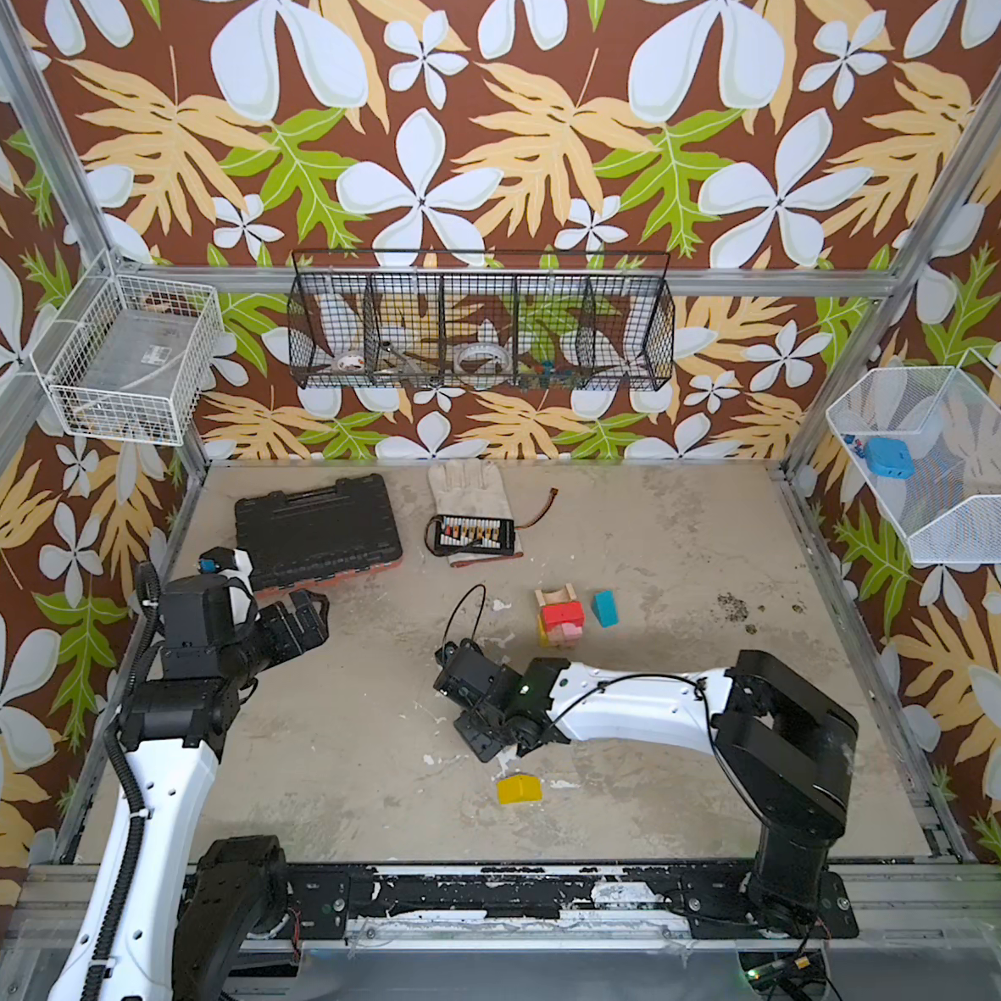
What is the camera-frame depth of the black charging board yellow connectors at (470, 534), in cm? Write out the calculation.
Edges: (425, 534), (514, 534)
Real span ≈ 15.7 cm
Span in pixels = 514 − 425 = 89 px
Focal length ≈ 620 px
Depth = focal length × real span / span in pixels = 620 × 15.7 / 89 = 109.4 cm
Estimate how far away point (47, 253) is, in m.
0.810
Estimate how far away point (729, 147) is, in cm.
81.5
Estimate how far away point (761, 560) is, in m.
1.091
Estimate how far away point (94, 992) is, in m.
0.386
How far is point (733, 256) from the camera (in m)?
0.931
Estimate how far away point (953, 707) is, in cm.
85.3
